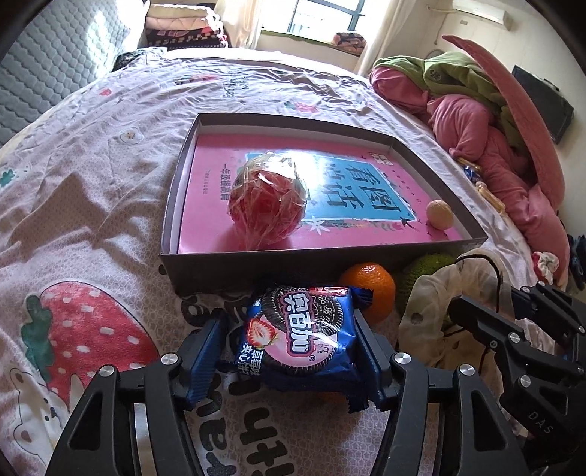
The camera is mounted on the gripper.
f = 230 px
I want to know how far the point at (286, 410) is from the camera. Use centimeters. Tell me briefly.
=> 9.6 cm.
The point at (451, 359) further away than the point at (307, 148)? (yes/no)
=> no
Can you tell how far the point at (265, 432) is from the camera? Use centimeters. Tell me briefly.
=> Roughly 8.5 cm.
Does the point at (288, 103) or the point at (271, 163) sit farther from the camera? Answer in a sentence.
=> The point at (288, 103), it's more distant.
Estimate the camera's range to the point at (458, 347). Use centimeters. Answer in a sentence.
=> It's about 10.7 cm away.
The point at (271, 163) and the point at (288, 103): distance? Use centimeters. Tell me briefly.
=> Straight line: 34.1 cm.
